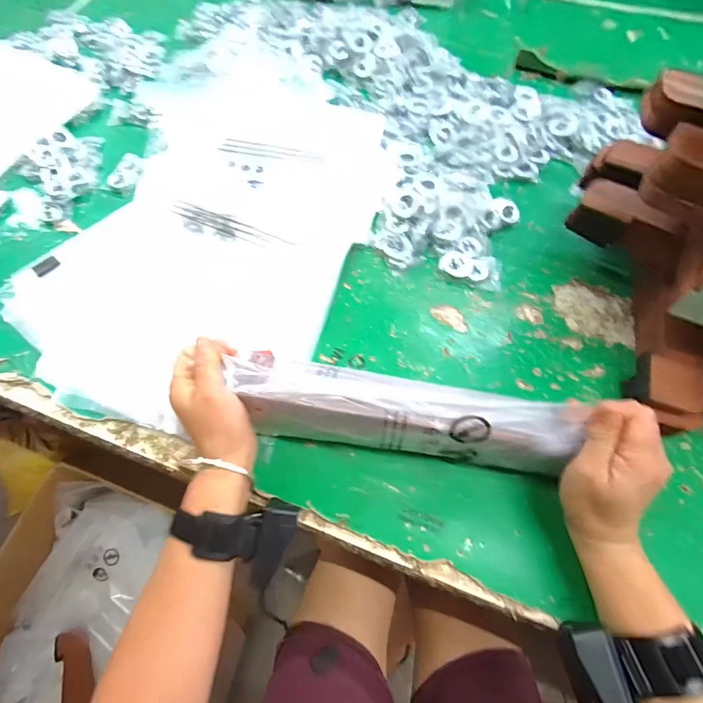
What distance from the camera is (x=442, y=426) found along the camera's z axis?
0.355m

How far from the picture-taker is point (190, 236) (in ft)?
1.702

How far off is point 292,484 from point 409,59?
66.9 cm

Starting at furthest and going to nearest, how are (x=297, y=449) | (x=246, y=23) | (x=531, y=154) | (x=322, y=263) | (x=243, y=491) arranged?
1. (x=246, y=23)
2. (x=531, y=154)
3. (x=322, y=263)
4. (x=297, y=449)
5. (x=243, y=491)

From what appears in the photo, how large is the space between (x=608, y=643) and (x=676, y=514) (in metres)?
0.173

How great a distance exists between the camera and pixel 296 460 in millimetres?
409

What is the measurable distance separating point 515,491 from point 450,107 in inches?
22.03

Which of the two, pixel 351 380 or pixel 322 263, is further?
pixel 322 263

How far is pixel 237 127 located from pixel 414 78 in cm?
29.1

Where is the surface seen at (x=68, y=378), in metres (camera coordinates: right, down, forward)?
(-0.315, 0.031, 0.428)

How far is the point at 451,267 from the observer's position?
20.67 inches

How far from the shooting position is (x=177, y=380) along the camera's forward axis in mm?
346

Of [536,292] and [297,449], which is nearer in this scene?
[297,449]

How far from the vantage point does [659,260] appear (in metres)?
0.467

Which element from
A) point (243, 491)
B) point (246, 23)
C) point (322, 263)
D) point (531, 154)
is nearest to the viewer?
point (243, 491)

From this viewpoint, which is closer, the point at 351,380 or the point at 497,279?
the point at 351,380

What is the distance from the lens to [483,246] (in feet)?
1.794

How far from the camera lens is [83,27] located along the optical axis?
0.754 metres

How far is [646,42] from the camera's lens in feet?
2.561

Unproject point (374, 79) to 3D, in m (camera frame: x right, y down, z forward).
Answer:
(0.031, -0.436, 0.686)

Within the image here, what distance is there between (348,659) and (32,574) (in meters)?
0.724

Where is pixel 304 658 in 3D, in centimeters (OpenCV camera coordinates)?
(-5.4, 33.9, 43.7)

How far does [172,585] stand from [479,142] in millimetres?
656
